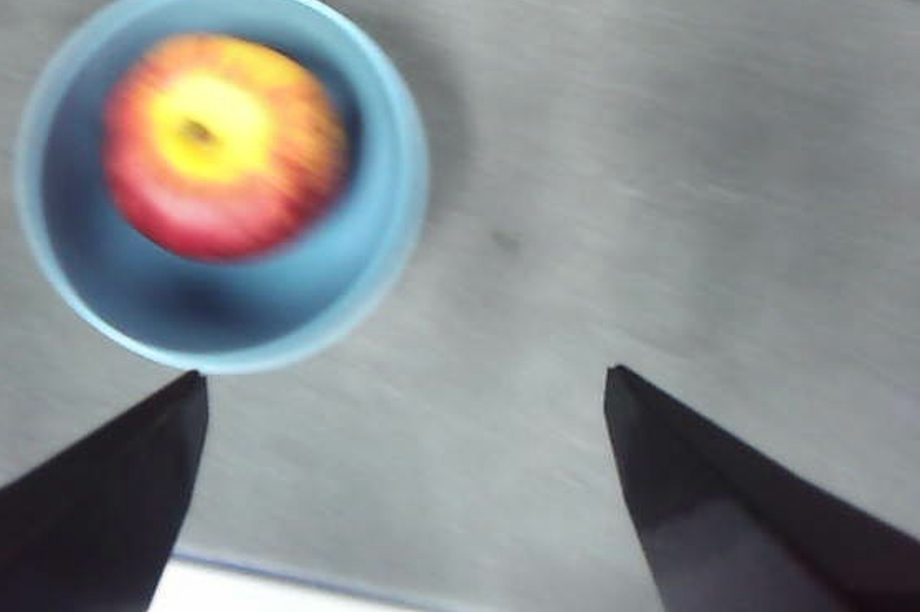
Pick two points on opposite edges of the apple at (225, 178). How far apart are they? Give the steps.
Actual size: about 6.8 cm
Edge pixels: (225, 35), (225, 259)
Size in pixels = 259 - 35 = 224 px
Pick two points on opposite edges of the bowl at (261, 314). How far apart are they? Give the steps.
Actual size: about 12.0 cm
Edge pixels: (115, 338), (326, 6)
Size in pixels = sqrt((326 - 115)^2 + (338 - 6)^2) = 393 px
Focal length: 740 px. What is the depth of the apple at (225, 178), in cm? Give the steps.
Distance from the camera = focal length * actual size / size in pixels = 740 * 6.8 / 224 = 22.5 cm
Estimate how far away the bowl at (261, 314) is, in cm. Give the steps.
Distance from the camera = focal length * actual size / size in pixels = 740 * 12.0 / 393 = 22.6 cm
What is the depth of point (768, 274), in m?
0.27
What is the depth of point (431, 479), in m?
0.27
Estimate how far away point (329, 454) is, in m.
0.27
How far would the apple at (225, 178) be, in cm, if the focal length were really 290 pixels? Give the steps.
Distance from the camera = focal length * actual size / size in pixels = 290 * 6.8 / 224 = 8.8 cm
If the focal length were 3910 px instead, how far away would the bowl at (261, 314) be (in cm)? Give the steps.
Distance from the camera = focal length * actual size / size in pixels = 3910 * 12.0 / 393 = 119.4 cm
